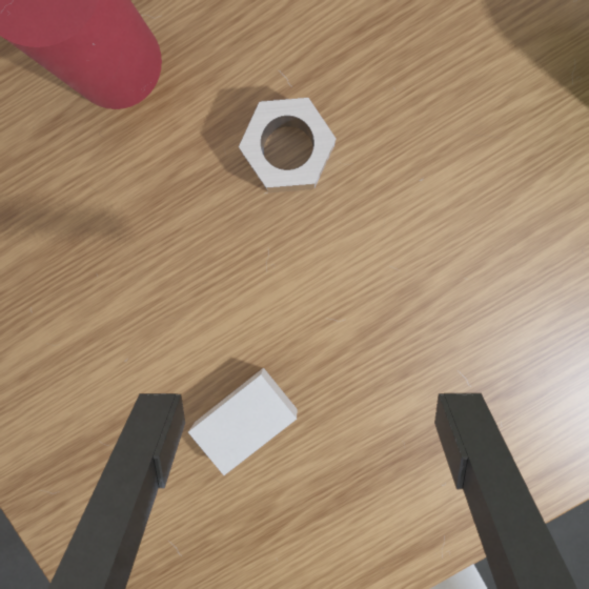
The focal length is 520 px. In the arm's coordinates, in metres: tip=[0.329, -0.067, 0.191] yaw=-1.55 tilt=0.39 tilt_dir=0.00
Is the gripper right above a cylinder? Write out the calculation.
Cylinder: at (87, 46)
Going straight down, the gripper lands at: (306, 339)
Error right in the image ≈ -0.081 m
Error up in the image ≈ 0.119 m
Image right, in the arm's axes = (cos(yaw), sin(yaw)) = (cos(-1.55), sin(-1.55)) = (0.021, -1.000)
Image up, in the arm's axes = (-sin(yaw), cos(yaw)) = (1.000, 0.021)
Move = error right · image right + error up · image up = -0.081 · (0.021, -1.000) + 0.119 · (1.000, 0.021) = (0.117, 0.083) m
New position = tip + move = (0.329, -0.067) + (0.117, 0.083) = (0.446, 0.016) m
Length of the move = √(0.117² + 0.083²) = 0.143 m
Lined up (within 0.02 m)? 0.143 ≥ 0.02, so no
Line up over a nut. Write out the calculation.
Nut: at (283, 118)
Going straight down, the gripper lands at: (306, 339)
Error right in the image ≈ -0.011 m
Error up in the image ≈ 0.105 m
Image right, in the arm's axes = (cos(yaw), sin(yaw)) = (cos(-1.55), sin(-1.55)) = (0.021, -1.000)
Image up, in the arm's axes = (-sin(yaw), cos(yaw)) = (1.000, 0.021)
Move = error right · image right + error up · image up = -0.011 · (0.021, -1.000) + 0.105 · (1.000, 0.021) = (0.105, 0.013) m
New position = tip + move = (0.329, -0.067) + (0.105, 0.013) = (0.434, -0.054) m
Length of the move = √(0.105² + 0.013²) = 0.106 m
Lined up before moving (within 0.02 m)? 0.106 ≥ 0.02, so no
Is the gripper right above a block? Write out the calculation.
Block: at (243, 422)
Going straight down, the gripper lands at: (306, 339)
Error right in the image ≈ -0.031 m
Error up in the image ≈ -0.038 m
Image right, in the arm's axes = (cos(yaw), sin(yaw)) = (cos(-1.55), sin(-1.55)) = (0.021, -1.000)
Image up, in the arm's axes = (-sin(yaw), cos(yaw)) = (1.000, 0.021)
Move = error right · image right + error up · image up = -0.031 · (0.021, -1.000) + (-0.038) · (1.000, 0.021) = (-0.039, 0.030) m
New position = tip + move = (0.329, -0.067) + (-0.039, 0.030) = (0.290, -0.037) m
Length of the move = √((-0.039)² + 0.030²) = 0.049 m
Lined up (within 0.02 m)? 0.049 ≥ 0.02, so no
